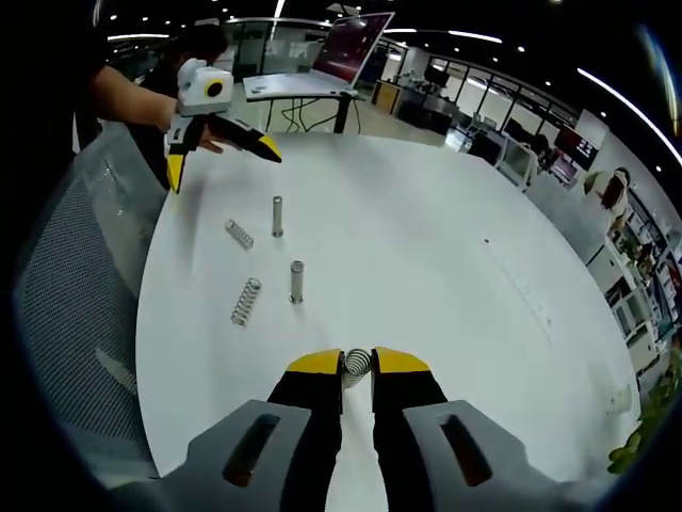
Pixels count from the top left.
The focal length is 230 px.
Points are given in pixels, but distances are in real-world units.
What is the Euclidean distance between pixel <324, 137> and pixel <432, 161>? distance from pixel <324, 137> to pixel <432, 161> is roughly 33.8cm
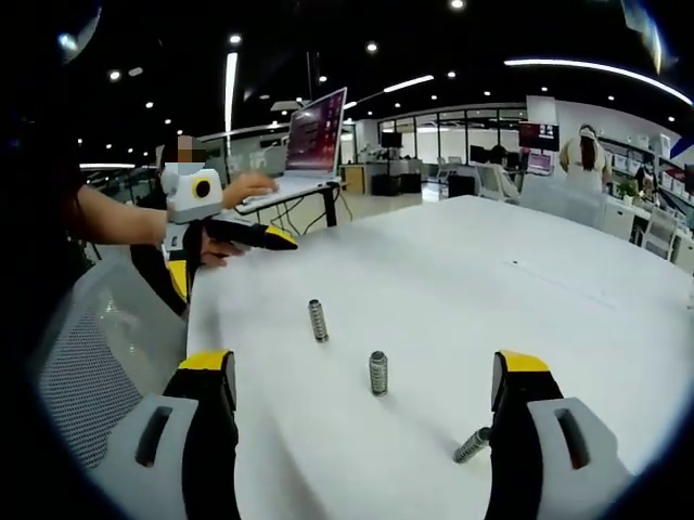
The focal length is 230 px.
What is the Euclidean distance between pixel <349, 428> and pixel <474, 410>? distance from pixel <349, 428> to pixel <474, 410> is roughly 11.6cm
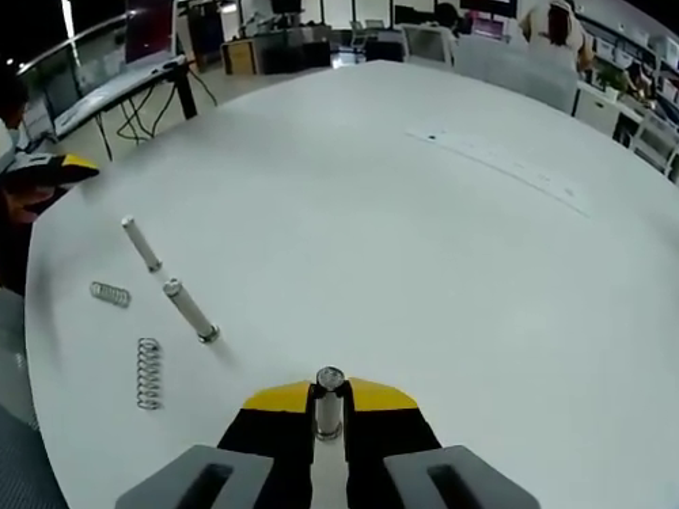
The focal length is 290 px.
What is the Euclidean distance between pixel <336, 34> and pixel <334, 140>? distance from pixel <336, 34> to pixel <334, 140> is roughly 567.6cm
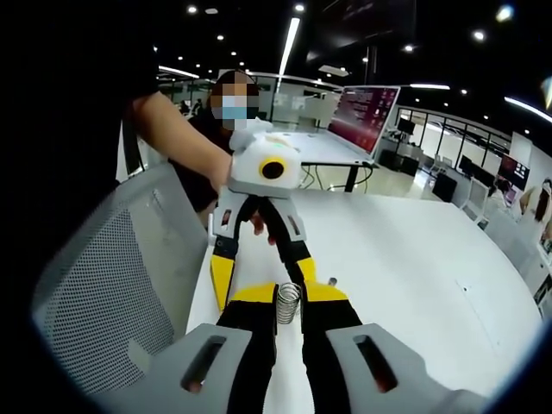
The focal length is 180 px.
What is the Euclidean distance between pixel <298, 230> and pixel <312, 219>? distance from pixel <298, 230> to pixel <312, 219> is roughly 26.6cm
